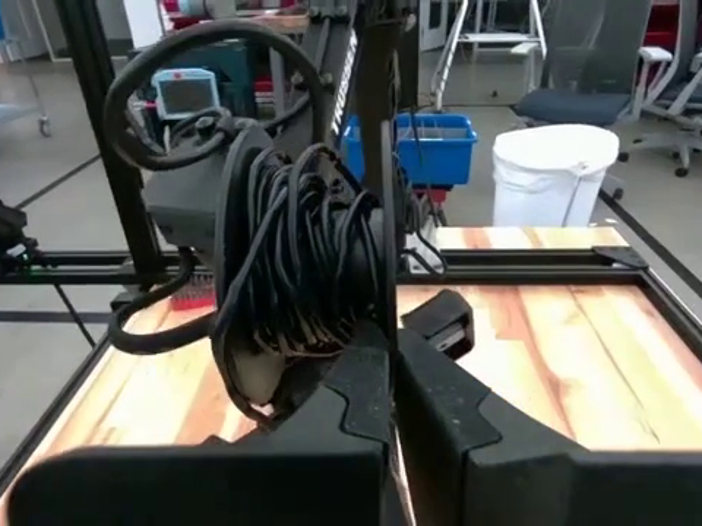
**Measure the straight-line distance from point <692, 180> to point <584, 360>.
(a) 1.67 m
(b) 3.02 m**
b

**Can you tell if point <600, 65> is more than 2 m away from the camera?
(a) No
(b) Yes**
b

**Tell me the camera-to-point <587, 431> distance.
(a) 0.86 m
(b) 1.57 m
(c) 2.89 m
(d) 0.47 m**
d

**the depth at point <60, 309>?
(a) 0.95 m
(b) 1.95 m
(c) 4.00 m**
b

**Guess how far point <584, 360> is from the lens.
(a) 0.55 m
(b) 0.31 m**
a

